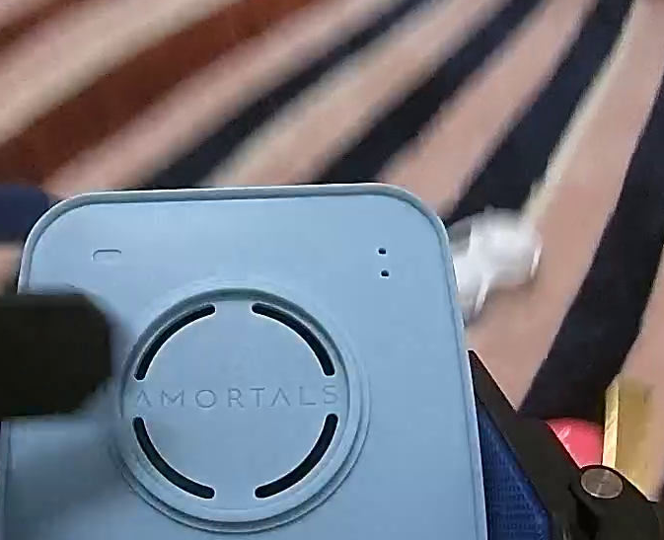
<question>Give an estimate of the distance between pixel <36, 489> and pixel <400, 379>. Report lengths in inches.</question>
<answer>Just about 2.6 in.</answer>
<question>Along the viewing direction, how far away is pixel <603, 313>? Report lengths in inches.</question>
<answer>9.9 in from the camera.</answer>
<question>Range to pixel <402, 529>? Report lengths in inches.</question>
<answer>About 3.8 in from the camera.</answer>
